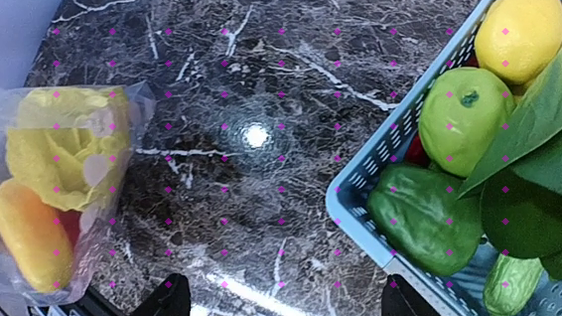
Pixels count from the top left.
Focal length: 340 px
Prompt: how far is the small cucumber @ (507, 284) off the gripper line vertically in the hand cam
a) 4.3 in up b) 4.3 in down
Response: b) 4.3 in down

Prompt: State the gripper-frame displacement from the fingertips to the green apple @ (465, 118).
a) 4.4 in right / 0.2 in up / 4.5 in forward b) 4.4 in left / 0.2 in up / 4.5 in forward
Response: a) 4.4 in right / 0.2 in up / 4.5 in forward

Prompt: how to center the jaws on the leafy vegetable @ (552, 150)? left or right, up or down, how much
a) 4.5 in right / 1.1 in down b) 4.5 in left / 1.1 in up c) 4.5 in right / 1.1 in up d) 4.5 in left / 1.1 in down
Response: c) 4.5 in right / 1.1 in up

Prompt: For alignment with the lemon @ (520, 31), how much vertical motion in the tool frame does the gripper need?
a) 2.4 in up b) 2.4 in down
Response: a) 2.4 in up

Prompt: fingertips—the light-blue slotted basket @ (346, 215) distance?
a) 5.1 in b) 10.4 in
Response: a) 5.1 in

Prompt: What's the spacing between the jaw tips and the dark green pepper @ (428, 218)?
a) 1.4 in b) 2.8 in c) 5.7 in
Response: c) 5.7 in

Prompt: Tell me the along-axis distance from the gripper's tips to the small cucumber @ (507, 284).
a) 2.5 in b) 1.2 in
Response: a) 2.5 in

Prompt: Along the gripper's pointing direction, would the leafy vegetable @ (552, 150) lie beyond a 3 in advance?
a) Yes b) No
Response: b) No

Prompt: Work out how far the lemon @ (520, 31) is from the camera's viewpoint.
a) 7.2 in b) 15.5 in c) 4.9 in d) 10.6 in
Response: a) 7.2 in

